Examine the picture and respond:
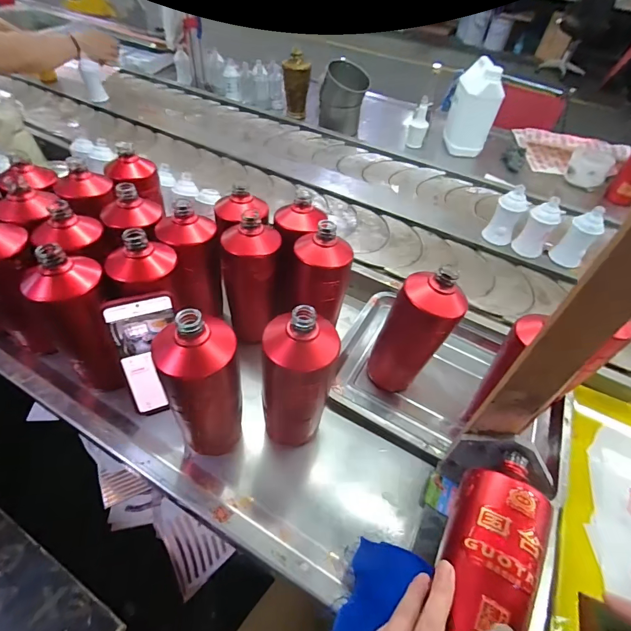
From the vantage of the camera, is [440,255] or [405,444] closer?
[405,444]

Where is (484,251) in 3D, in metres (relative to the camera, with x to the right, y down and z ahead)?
(0.364, -0.138, 0.803)

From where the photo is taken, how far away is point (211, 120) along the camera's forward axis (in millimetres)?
1157

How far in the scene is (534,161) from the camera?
117.5cm

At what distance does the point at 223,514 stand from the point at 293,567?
94 millimetres

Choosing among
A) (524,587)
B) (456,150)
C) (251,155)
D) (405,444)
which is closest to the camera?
(524,587)

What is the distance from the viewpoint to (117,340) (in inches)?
17.43

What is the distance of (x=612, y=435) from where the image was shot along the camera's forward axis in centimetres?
53.6

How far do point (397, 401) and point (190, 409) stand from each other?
30.6 centimetres

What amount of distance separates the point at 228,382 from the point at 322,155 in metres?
0.84

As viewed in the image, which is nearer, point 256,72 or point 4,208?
point 4,208

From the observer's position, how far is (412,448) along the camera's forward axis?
1.660ft

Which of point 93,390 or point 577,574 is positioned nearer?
point 577,574

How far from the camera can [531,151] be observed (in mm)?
1232

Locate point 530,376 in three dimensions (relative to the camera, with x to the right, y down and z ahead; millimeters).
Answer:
(198, 56, 343)

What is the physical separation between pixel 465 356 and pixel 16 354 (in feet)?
2.28

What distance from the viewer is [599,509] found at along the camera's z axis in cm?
48.4

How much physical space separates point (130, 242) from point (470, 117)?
3.435ft

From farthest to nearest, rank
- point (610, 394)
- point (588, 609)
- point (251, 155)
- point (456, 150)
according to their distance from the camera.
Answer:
point (456, 150), point (251, 155), point (610, 394), point (588, 609)

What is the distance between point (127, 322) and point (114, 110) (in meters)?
1.04

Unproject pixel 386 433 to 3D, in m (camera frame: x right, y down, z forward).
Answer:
(0.099, 0.163, 0.517)

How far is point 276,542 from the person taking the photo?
41.3 cm

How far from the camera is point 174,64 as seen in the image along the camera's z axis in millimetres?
1436
